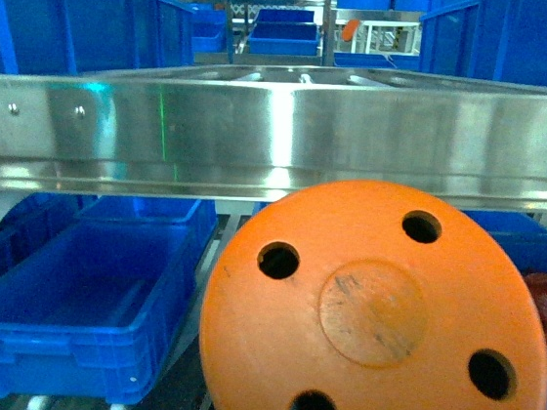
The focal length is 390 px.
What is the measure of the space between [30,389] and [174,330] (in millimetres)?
271

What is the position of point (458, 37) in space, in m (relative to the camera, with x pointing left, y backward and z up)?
(-0.391, -0.829, 0.354)

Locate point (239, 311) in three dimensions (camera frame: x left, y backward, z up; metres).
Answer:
(0.006, -0.075, -0.021)

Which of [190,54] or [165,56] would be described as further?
[190,54]

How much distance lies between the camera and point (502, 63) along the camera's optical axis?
0.603 metres

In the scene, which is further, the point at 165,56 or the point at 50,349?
the point at 165,56

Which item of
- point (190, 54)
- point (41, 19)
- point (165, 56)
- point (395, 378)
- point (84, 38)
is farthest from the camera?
point (190, 54)

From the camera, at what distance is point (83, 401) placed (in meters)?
0.684

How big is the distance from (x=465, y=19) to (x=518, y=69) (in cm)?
30.7

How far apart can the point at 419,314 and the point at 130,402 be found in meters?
0.727

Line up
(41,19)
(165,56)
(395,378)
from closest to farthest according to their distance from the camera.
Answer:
(395,378), (41,19), (165,56)

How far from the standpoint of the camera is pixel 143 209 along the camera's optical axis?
4.192 feet

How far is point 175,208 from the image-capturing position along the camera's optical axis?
4.111 feet

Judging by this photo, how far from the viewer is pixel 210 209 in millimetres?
1282

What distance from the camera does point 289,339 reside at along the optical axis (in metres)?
0.072

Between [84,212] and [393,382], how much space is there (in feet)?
3.735

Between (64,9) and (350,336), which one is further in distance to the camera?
(64,9)

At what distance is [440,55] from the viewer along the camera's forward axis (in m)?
0.968

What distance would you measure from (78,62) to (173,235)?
1.874ft

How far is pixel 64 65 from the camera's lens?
0.473 meters

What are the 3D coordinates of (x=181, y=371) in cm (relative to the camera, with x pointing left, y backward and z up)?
(1.8, -7.7, -3.3)

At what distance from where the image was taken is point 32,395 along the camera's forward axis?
2.275 ft

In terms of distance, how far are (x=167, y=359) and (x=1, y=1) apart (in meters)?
0.632
